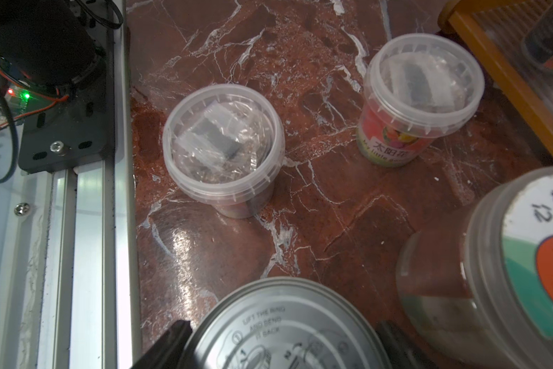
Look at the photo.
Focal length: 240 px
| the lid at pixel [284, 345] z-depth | 8 cm. |
